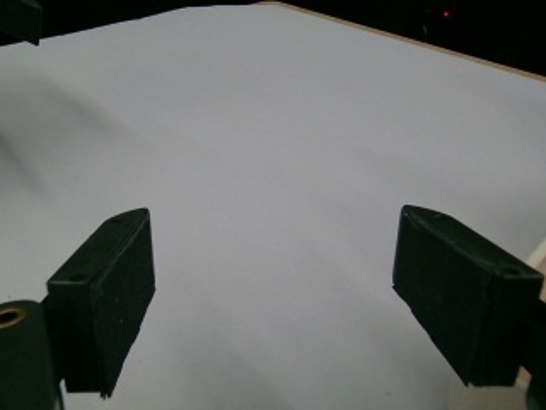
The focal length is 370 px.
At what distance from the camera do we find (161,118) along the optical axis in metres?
0.283

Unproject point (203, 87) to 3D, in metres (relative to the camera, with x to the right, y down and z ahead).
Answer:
(-0.062, -0.104, 0.327)

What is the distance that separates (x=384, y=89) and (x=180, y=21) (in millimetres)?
282

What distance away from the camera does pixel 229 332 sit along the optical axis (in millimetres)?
155

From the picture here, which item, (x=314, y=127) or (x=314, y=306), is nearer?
(x=314, y=306)

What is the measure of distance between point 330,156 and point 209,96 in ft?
0.410

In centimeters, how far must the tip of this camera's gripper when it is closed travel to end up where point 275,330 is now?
6.4

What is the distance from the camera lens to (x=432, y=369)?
0.492 feet

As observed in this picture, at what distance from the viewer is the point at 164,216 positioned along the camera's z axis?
204mm

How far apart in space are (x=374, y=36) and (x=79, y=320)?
0.471m

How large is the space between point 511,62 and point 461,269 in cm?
167.6

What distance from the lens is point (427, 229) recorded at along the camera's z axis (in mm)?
87

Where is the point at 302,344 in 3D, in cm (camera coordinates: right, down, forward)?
(1.2, 5.7, 15.4)

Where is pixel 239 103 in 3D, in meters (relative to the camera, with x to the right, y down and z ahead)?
(-0.028, -0.085, 0.309)

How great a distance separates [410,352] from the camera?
0.507 feet

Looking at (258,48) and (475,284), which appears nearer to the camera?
(475,284)

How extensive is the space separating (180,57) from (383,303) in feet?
1.044

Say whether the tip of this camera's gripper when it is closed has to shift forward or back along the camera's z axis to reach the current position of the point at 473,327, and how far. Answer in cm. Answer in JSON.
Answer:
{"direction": "back", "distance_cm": 4.0}

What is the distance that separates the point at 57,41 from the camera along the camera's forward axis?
393 millimetres

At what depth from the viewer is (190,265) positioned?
18.0 centimetres

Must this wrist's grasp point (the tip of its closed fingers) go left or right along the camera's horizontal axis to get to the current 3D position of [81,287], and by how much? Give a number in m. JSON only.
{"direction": "left", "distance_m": 0.032}

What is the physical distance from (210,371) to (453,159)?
21.1 cm

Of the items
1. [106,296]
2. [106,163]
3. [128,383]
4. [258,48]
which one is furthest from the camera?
[258,48]

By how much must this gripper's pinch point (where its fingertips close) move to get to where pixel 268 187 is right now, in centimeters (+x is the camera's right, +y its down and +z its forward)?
(-0.3, -1.7, 11.5)

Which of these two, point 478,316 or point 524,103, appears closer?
point 478,316

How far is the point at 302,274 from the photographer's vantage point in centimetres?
18.0

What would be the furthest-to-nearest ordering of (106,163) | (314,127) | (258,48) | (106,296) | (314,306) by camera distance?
1. (258,48)
2. (314,127)
3. (106,163)
4. (314,306)
5. (106,296)
